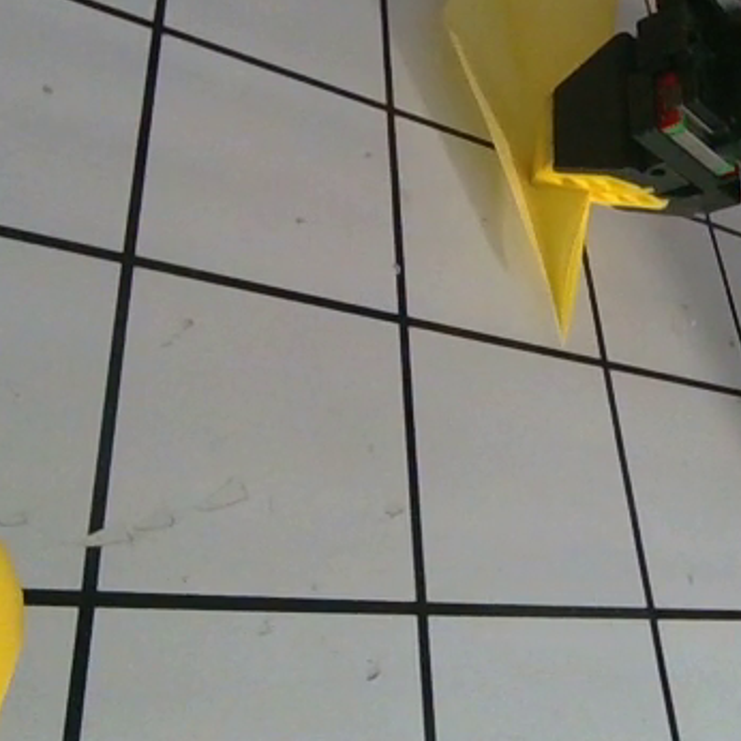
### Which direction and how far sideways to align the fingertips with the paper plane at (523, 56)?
right: 4.4 centimeters

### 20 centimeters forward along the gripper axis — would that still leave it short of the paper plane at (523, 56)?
yes

